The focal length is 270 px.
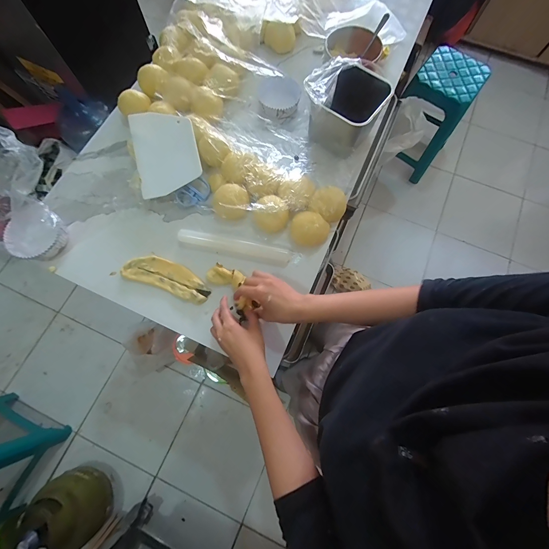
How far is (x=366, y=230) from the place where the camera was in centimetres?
149.9

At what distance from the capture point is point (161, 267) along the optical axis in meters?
0.525

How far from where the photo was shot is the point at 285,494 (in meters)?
0.349

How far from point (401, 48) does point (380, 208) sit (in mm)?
848

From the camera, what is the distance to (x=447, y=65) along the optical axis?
1149 mm

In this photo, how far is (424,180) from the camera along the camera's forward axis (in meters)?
1.492

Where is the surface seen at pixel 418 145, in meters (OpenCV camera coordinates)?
(0.844, -0.756, 1.566)

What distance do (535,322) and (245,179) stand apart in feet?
1.536

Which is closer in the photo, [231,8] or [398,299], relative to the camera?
[398,299]

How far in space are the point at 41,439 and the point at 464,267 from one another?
2.163 metres

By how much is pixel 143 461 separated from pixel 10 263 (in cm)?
105.5

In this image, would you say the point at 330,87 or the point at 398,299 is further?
the point at 330,87

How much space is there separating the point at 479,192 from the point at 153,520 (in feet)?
7.246

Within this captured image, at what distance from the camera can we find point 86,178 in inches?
22.93

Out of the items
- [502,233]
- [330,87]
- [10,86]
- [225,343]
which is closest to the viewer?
[225,343]

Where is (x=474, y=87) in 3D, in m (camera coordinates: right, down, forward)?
(0.843, -0.789, 1.123)

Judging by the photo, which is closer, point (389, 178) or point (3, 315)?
point (3, 315)

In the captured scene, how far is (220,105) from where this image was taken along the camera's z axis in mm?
597

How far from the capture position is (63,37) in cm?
104.4

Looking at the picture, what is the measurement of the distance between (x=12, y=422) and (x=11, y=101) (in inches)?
58.76

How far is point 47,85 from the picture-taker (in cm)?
122.5

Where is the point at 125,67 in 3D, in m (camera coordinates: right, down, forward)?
(-0.692, -0.958, 1.235)

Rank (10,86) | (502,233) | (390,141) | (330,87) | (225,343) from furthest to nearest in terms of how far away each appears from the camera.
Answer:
(502,233) → (10,86) → (390,141) → (330,87) → (225,343)
